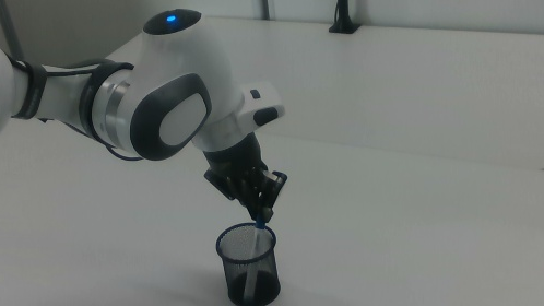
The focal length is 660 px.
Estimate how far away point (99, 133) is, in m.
0.782
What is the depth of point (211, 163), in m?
0.891
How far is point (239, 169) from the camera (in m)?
0.886
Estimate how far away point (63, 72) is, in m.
0.779
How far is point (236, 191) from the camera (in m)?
0.952
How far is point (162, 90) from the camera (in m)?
0.739
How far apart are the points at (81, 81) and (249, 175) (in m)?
0.262
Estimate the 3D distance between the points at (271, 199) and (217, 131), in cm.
15.2
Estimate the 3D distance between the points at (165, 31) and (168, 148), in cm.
13.2
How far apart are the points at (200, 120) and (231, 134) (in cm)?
7.8
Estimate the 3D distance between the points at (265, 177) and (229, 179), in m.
0.054
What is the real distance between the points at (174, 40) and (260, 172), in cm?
24.5
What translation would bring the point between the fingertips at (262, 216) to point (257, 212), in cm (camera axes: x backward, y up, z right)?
0.2, 0.7, -0.8
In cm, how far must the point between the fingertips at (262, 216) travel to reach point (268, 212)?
3.2
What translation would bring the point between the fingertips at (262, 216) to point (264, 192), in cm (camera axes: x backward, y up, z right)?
3.9, 3.8, 0.2
